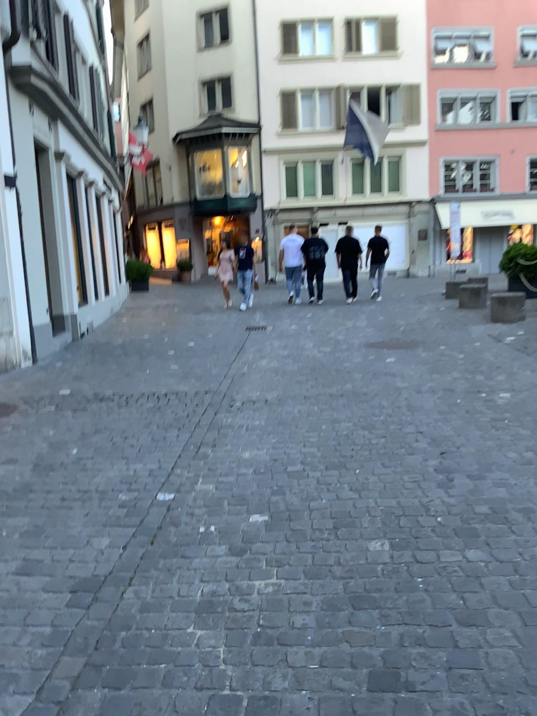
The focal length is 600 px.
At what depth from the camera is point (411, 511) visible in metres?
2.72

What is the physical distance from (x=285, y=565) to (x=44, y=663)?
0.91 metres

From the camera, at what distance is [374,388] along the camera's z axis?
497 centimetres

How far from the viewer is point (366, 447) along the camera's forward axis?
3.63 meters

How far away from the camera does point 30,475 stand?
347cm

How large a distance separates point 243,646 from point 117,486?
159cm

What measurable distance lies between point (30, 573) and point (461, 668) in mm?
1668

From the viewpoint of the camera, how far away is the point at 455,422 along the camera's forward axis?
13.2 feet

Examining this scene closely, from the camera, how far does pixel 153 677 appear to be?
1.77m

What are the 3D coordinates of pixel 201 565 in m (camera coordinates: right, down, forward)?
(-0.26, 0.86, 2.39)

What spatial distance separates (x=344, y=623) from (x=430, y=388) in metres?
3.17

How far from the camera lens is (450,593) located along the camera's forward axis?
2070 mm

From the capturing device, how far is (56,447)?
3938 millimetres

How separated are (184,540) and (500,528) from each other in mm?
1351

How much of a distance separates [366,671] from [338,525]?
3.03 feet

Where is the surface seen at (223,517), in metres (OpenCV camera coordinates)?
(-0.21, 0.79, 2.81)

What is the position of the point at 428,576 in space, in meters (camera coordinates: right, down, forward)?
(0.59, 0.83, 2.18)

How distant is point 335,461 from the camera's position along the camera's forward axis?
11.3 ft
